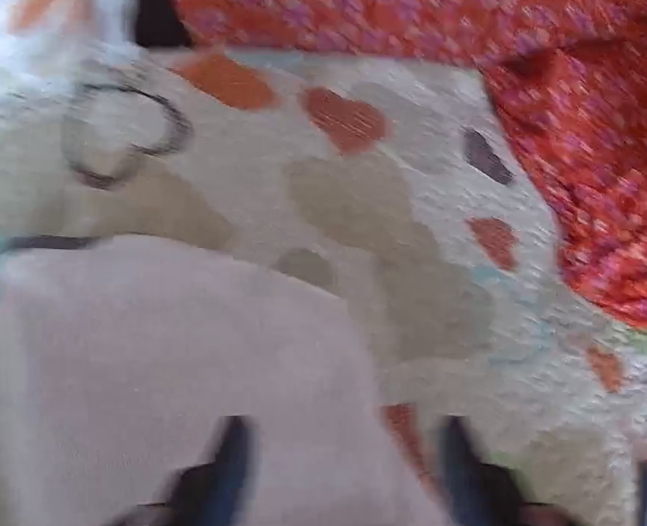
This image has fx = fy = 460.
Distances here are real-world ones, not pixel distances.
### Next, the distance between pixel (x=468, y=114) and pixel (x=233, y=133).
30.7cm

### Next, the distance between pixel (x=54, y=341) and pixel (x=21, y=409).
4.4cm

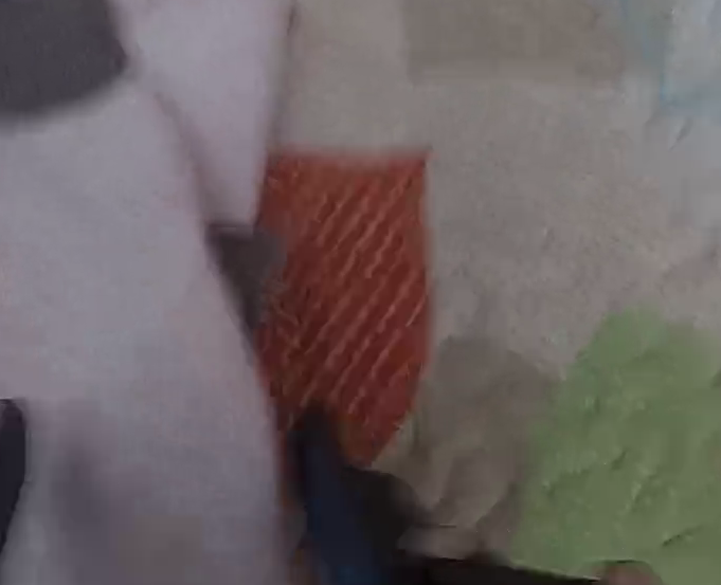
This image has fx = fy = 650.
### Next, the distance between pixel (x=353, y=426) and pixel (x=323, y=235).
5.1cm

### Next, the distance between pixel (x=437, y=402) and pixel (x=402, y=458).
1.5cm

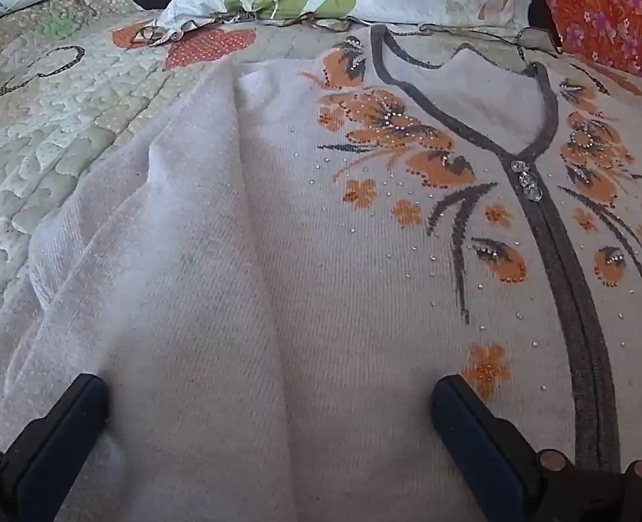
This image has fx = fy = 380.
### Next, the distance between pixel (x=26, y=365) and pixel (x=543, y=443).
17.2cm

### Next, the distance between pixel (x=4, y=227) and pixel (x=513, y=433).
23.3cm

